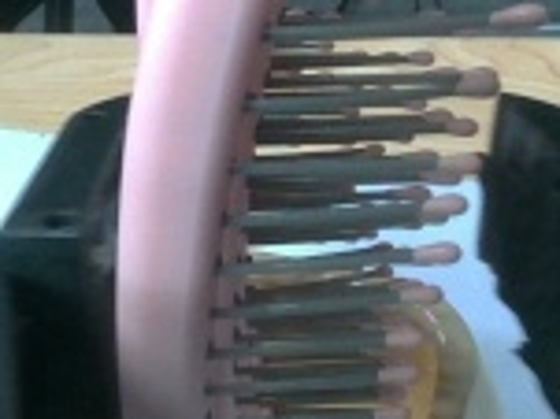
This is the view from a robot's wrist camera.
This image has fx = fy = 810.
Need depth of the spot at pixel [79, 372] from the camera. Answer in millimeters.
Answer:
76 mm
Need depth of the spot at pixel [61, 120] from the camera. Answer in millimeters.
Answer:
439 mm
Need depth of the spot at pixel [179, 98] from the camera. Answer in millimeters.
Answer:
62 mm
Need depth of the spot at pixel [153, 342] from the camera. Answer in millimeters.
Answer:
70 mm
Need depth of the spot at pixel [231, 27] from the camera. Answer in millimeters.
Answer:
61 mm
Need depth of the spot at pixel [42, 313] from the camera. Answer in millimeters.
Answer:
73 mm
